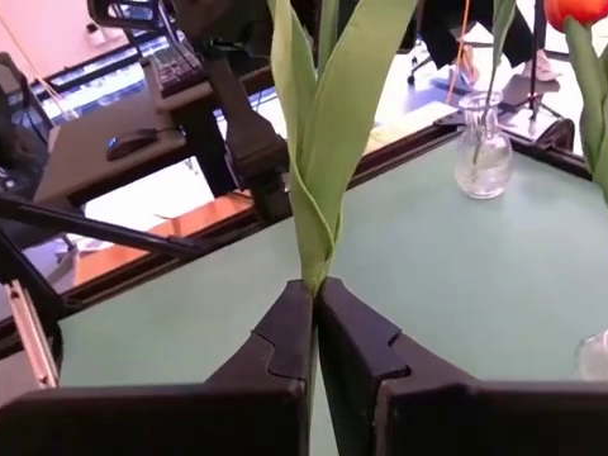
Operator: Who's farther from the camera here, the long leaves at (332, 114) or point (105, 62)?
Robot: Point (105, 62)
Operator: I need to know which is nearer the camera, point (234, 250) or point (564, 89).
Robot: Point (234, 250)
Operator: Measure how far point (84, 371) and the long leaves at (332, 114) are from each other. In centimetres, please.
Robot: ~52.6 centimetres
Operator: When you look at this photo, can you tell me which of the two, point (533, 283) or point (370, 331), is positioned farther away from the camera that took it?
Robot: Point (533, 283)
Operator: which one closer to camera, point (84, 371) or point (527, 312)?
Robot: Point (527, 312)
Operator: So how far is point (564, 89) from point (234, 250)? In centimetres, please.
Robot: ~270.5 centimetres
Operator: Quick check: how far is point (370, 331) from point (527, 312)? In centimetres, please.
Robot: ~40.4 centimetres
